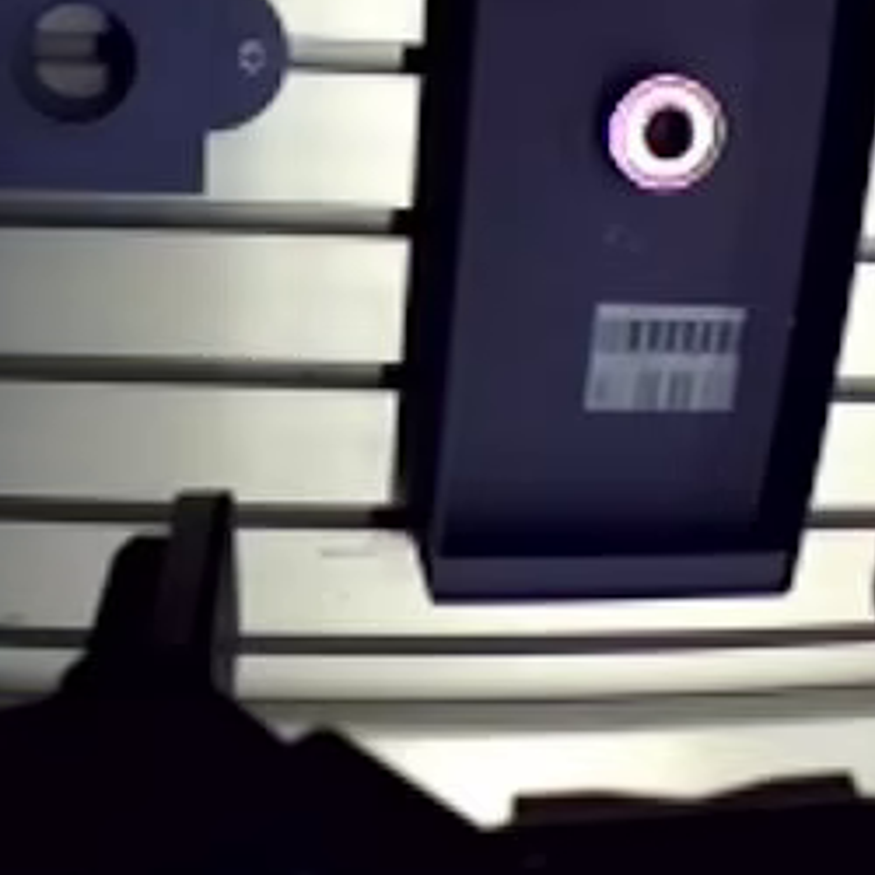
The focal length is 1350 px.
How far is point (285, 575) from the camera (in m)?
0.447
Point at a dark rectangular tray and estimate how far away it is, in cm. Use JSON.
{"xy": [519, 446], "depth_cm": 42.8}
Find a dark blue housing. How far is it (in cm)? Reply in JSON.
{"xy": [78, 54], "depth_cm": 37.3}
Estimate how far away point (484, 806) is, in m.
0.480
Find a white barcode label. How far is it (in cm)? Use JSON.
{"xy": [670, 358], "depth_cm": 42.1}
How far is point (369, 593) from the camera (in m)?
0.451
